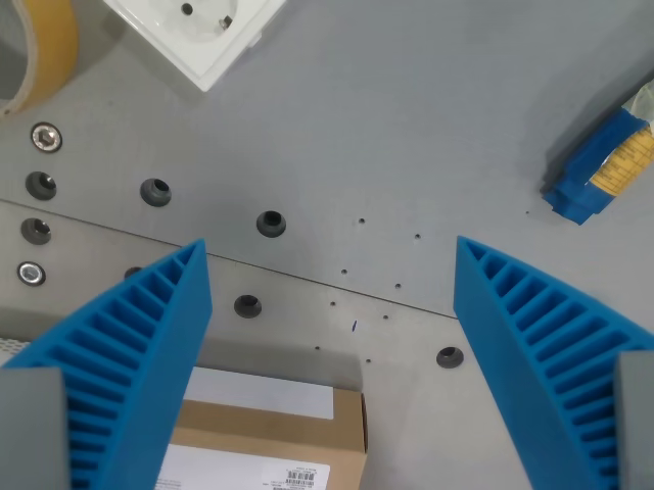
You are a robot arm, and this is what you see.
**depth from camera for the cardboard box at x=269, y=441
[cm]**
36.8

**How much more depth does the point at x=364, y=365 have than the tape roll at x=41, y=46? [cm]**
13.4

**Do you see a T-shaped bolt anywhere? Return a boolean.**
False

